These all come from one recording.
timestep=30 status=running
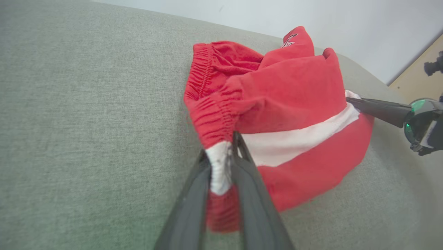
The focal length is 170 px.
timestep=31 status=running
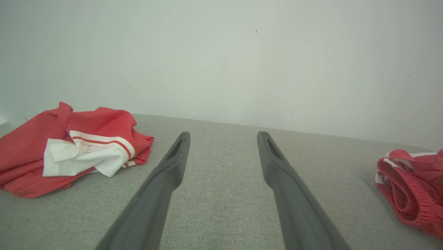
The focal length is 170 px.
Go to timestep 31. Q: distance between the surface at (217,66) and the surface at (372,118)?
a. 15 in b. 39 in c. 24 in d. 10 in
c.
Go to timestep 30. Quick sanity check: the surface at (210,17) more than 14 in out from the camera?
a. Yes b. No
a.
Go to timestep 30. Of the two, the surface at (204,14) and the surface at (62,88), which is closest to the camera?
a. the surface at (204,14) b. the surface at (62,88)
b.
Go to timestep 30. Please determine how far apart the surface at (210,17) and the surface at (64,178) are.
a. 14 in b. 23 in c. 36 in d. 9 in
b.
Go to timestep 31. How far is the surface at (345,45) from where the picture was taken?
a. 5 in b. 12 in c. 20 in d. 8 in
c.
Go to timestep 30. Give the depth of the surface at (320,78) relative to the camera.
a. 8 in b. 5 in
a.
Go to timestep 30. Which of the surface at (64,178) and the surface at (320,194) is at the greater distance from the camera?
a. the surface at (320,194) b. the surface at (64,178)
a.
